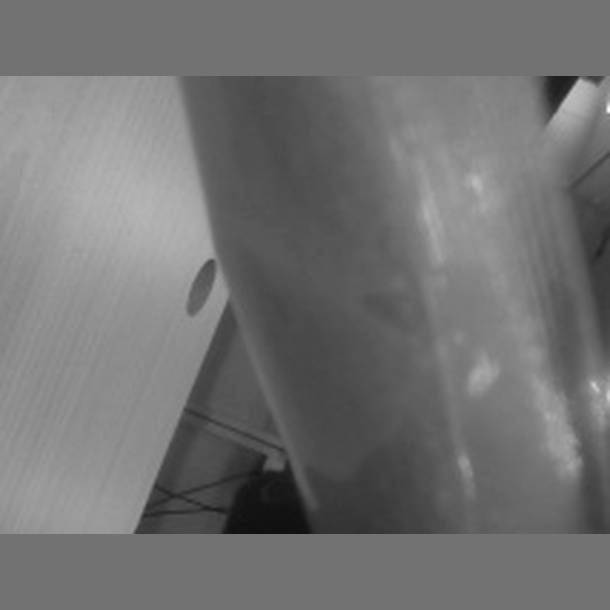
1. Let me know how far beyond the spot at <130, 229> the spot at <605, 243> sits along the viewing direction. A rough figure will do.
3.45 m.
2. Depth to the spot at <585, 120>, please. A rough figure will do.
3.96 m.
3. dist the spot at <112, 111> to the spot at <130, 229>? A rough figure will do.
0.08 m.
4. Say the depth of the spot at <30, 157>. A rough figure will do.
0.27 m.
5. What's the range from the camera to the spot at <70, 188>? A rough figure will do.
0.31 m.
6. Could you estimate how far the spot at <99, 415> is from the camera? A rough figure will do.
0.45 m.
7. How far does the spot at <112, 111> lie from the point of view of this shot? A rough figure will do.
0.32 m.
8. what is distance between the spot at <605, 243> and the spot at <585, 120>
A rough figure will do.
0.83 m.
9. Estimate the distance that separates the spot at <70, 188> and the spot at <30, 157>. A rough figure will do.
0.04 m.
